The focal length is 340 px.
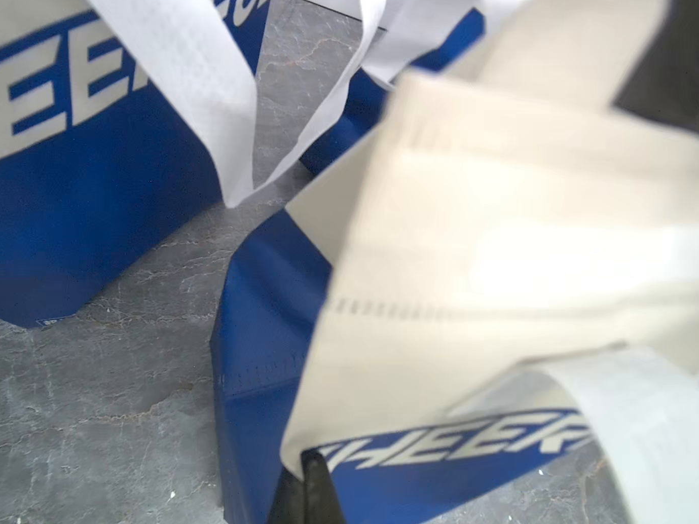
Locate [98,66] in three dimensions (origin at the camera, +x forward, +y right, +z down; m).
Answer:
(0.104, -0.084, -0.061)

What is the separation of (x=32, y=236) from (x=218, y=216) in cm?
16.9

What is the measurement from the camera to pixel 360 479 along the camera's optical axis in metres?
0.103

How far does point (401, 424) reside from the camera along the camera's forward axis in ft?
0.282

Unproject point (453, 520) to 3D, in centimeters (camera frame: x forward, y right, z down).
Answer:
(28.8, 8.4, 20.0)

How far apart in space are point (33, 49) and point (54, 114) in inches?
0.80

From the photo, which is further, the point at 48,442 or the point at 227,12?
the point at 48,442

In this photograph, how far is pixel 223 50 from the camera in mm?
76

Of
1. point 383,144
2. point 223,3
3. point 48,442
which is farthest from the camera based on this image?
point 48,442

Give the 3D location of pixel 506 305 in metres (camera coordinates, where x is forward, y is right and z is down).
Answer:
(0.060, 0.025, 0.007)

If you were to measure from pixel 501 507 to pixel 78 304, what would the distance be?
372mm

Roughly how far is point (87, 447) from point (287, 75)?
389 mm

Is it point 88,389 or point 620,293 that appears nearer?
point 620,293

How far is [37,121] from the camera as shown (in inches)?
3.81

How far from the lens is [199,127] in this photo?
7.7 cm

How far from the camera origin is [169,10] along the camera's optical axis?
6.5 cm

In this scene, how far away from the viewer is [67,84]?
0.323 feet

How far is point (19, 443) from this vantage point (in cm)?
17.5

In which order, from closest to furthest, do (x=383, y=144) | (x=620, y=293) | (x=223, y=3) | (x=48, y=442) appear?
1. (x=383, y=144)
2. (x=620, y=293)
3. (x=223, y=3)
4. (x=48, y=442)

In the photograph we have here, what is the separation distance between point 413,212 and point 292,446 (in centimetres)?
6.2

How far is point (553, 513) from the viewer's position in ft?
1.108

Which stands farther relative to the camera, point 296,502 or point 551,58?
point 296,502

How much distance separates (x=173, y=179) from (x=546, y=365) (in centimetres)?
19.0
